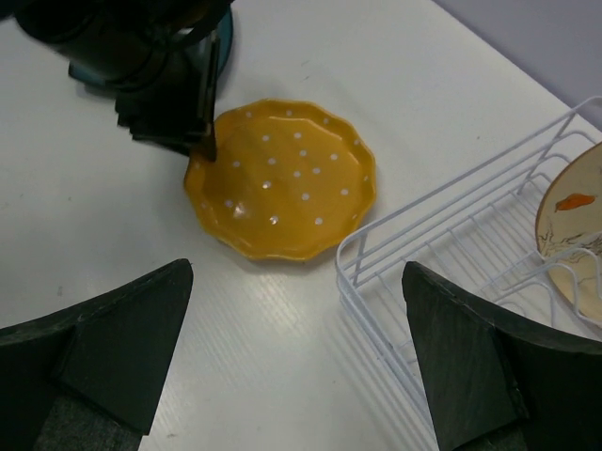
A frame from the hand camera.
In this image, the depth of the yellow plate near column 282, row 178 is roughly three hundred ninety millimetres.
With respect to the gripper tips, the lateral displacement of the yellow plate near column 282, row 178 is twenty-four millimetres to the left.
